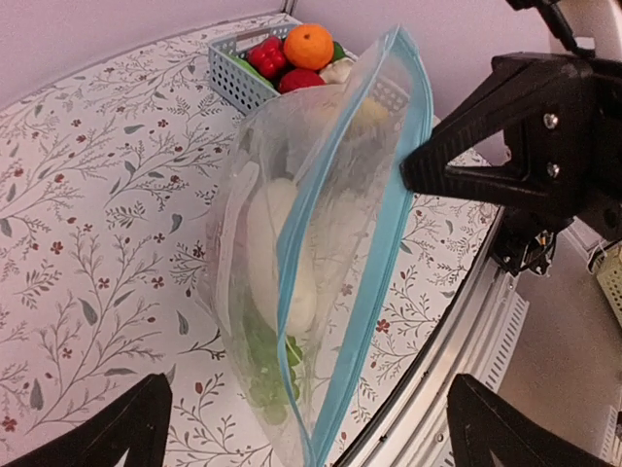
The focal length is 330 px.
Q: What's the approach distance from the fingertips to the metal table rail @ (466, 321)?
(A) 129.5 centimetres
(B) 25.6 centimetres
(C) 43.9 centimetres
(D) 75.4 centimetres
A: B
Q: how much left or right till im lined up with the metal table rail @ (466, 321)
(A) 21.9 centimetres right
(B) 21.9 centimetres left
A: A
